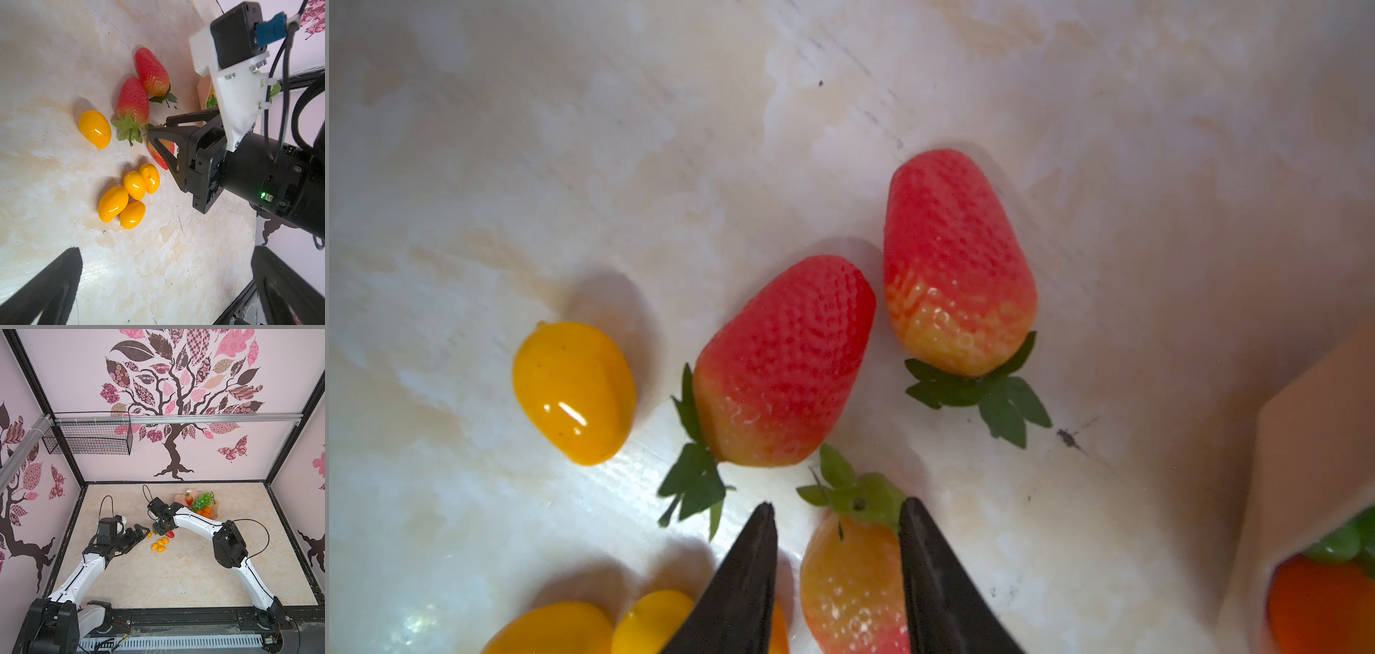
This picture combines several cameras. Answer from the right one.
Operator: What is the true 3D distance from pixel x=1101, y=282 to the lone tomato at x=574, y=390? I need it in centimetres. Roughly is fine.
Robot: 17 cm
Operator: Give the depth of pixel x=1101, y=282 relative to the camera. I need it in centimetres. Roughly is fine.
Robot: 13 cm
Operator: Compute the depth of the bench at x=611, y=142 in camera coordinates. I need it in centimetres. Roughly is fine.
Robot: 11 cm
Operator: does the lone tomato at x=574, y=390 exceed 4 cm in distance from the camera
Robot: yes
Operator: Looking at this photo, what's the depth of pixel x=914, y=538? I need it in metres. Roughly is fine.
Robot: 0.08 m
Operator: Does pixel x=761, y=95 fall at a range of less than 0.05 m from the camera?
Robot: no
